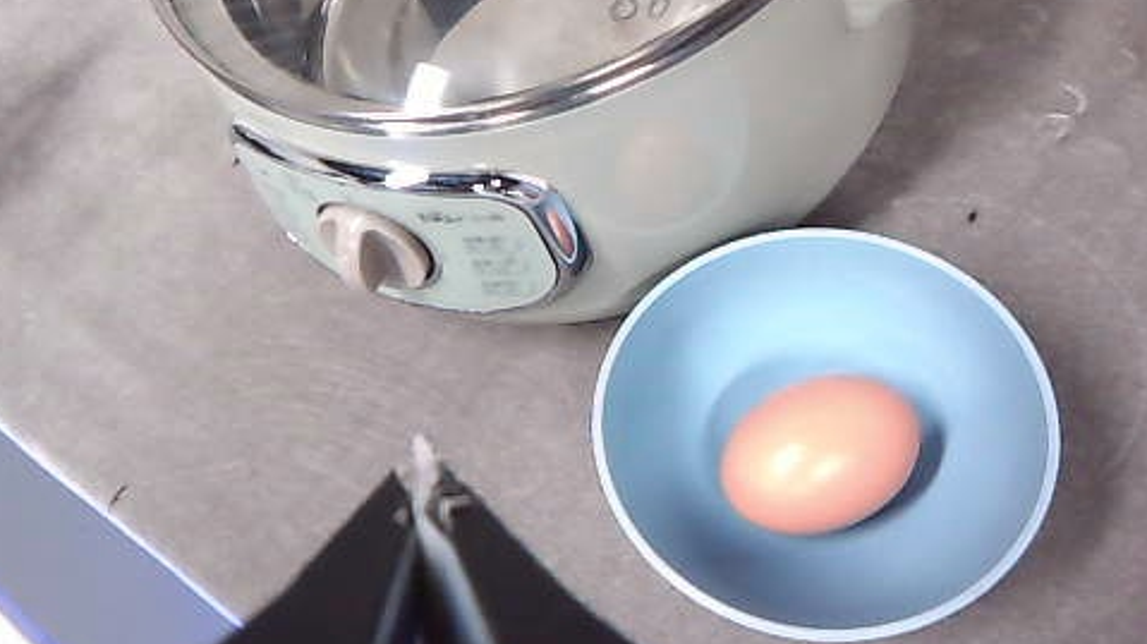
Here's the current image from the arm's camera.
When packing a bag, which of the blue plate located at 690,482 or the brown egg located at 820,451 is the less bulky item to fit in?

The brown egg

Is it a mistake to think the blue plate located at 690,482 is larger in real life than the brown egg located at 820,451?

No

